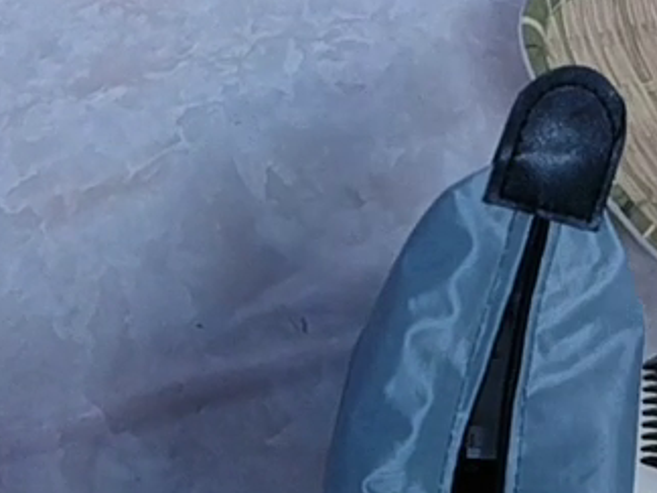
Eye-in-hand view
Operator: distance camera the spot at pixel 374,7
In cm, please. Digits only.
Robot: 32
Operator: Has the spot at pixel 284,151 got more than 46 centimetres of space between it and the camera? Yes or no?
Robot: No.
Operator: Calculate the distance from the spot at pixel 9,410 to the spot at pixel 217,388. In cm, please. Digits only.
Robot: 8
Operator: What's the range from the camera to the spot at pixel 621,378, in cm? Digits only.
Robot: 17
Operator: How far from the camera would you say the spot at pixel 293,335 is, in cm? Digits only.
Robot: 25
